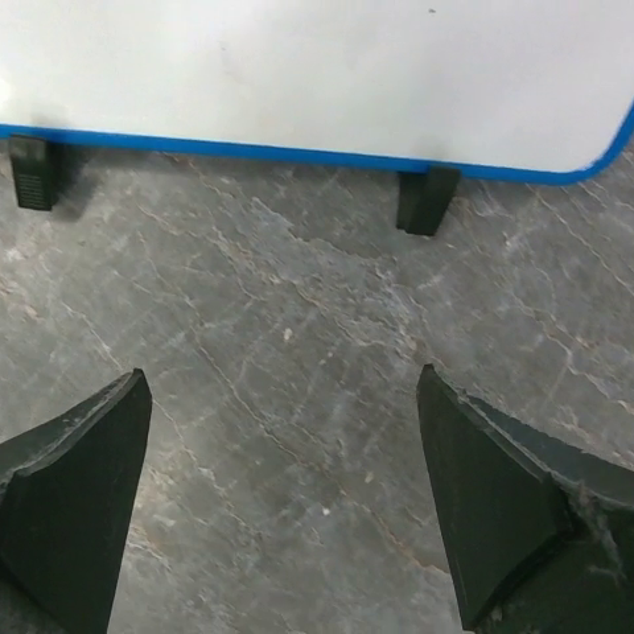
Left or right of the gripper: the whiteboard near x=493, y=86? right
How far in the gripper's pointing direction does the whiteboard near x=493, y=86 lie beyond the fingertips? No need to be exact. about 11 cm
